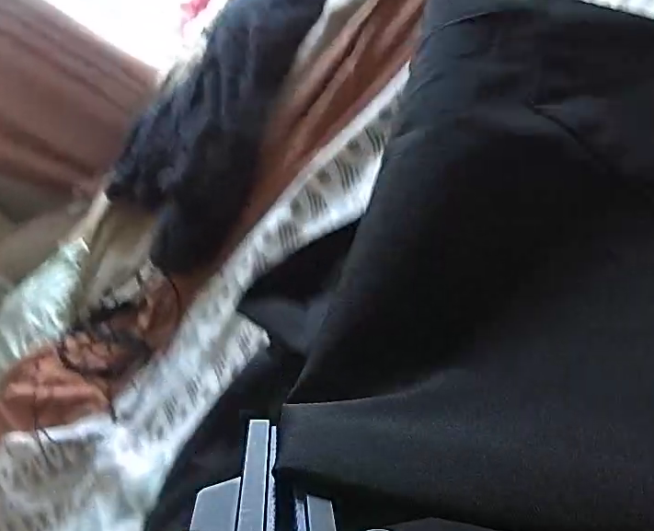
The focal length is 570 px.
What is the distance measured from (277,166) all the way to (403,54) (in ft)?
0.675

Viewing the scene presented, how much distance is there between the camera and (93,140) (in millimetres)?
1438

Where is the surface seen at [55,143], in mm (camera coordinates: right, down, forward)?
(-751, -351, 1439)

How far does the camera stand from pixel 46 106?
136.2 centimetres

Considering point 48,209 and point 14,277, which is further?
point 48,209

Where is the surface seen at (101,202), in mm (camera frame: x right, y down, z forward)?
(-480, -140, 1149)

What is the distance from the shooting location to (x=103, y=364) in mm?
840

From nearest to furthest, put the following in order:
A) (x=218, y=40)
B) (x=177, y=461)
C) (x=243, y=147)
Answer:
1. (x=177, y=461)
2. (x=243, y=147)
3. (x=218, y=40)

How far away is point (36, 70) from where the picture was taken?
4.226 ft

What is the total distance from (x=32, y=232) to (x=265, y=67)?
37.07 inches

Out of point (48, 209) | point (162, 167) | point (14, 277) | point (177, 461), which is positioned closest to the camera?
point (177, 461)

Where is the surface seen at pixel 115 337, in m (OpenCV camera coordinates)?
(-0.325, 0.110, 0.831)

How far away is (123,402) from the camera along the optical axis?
2.490 ft

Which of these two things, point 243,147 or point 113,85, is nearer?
point 243,147

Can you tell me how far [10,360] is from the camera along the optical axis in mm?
957

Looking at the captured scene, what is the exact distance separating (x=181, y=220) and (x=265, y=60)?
241mm

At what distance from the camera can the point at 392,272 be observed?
144mm

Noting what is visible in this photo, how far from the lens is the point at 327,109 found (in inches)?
25.29

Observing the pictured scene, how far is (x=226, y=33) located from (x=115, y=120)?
728 millimetres

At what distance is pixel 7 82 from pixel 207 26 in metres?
0.564

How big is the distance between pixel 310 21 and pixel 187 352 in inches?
18.77

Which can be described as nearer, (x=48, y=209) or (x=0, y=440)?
(x=0, y=440)

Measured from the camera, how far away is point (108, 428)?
750 mm
